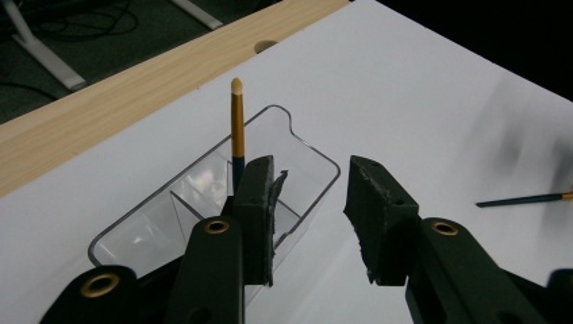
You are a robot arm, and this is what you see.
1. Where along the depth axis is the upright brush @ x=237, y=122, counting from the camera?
16 centimetres
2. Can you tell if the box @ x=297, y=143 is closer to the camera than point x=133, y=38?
Yes
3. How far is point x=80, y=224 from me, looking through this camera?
22 centimetres
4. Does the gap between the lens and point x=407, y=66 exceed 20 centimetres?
Yes
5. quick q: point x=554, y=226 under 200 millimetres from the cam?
No
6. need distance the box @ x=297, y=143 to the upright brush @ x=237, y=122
5 centimetres
